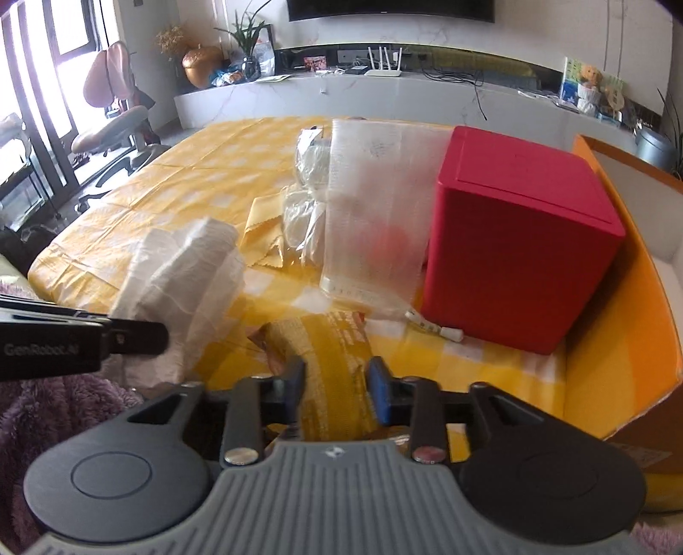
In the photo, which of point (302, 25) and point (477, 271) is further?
point (302, 25)

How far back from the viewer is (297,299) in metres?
0.260

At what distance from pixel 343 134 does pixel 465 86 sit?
1.501 metres

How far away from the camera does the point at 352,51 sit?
1545 mm

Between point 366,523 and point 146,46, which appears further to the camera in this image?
point 146,46

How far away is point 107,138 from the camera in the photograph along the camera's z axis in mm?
1130

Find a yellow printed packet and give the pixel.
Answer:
(337, 363)

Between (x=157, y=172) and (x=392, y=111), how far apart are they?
4.638 ft

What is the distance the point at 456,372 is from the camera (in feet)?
0.669

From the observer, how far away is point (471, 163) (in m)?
0.171

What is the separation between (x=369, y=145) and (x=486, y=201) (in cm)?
11.8

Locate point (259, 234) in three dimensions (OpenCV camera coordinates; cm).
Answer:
(-7.8, -5.3, 31.0)

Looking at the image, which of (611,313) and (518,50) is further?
(518,50)

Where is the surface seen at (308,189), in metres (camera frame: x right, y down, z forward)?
(-0.026, -0.087, 0.273)

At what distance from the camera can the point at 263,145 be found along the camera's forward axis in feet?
1.667

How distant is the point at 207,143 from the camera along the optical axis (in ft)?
1.869

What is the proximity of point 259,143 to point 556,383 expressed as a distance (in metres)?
0.555

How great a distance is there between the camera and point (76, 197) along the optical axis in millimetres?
1576
